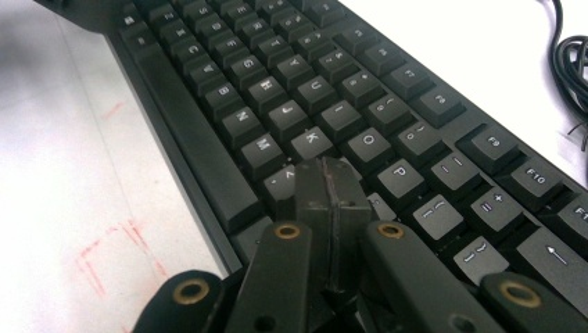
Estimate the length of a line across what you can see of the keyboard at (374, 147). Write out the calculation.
Physical size ≈ 17.7 cm
Edge pixels: (150, 120), (557, 170)
Size in pixels = sqrt((557 - 150)^2 + (170 - 120)^2) = 410 px
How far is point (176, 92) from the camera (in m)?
0.15
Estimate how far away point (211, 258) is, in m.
0.13
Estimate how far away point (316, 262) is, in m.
0.08
